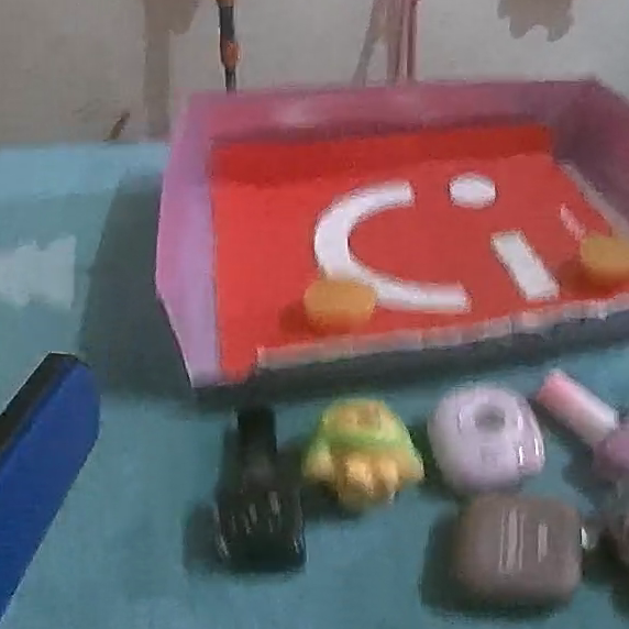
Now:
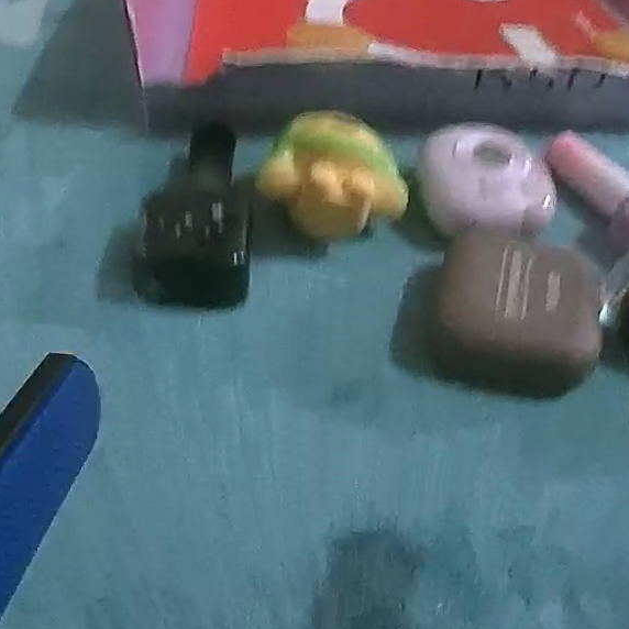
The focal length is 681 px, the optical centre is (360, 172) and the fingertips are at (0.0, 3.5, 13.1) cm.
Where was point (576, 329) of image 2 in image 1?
[562, 569]
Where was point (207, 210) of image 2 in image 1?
[266, 501]
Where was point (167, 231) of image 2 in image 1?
[239, 528]
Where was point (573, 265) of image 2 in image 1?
[558, 510]
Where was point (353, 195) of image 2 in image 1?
[380, 482]
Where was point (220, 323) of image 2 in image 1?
[286, 585]
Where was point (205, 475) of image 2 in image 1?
out of view
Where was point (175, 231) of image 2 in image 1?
[245, 528]
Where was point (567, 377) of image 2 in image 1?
[557, 602]
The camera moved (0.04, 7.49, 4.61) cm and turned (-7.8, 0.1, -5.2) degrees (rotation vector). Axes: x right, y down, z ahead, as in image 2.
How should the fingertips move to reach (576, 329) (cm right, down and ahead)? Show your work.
Match in image 1: (562, 569)
Lens distortion: too large to triangulate
Estimated depth ≈ 17.3 cm
Right of the camera ≈ 5.8 cm
Down from the camera ≈ 4.2 cm
From the fingertips = (right, down, depth) - fingertips = (5.8, 4.2, 17.3) - (0.0, 3.5, 13.1) = (5.8, 0.7, 4.2) cm
If I closed now, would that point be between the fingertips? no
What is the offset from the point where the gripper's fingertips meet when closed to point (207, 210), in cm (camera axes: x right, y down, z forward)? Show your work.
Match in image 1: (266, 501)
Lens distortion: too large to triangulate
Estimated depth ≈ 19.6 cm
Right of the camera = (x - centre x) * depth / focal length = (207 - 360) * 19.6 / 681 = -4.4 cm
Down from the camera = (y - centre y) * depth / focal length = (210 - 172) * 19.6 / 681 = 1.1 cm
From the fingertips = (right, down, depth) - fingertips = (-4.4, 1.1, 19.6) - (0.0, 3.5, 13.1) = (-4.4, -2.4, 6.5) cm
If I closed now, would that point be between the fingertips? no
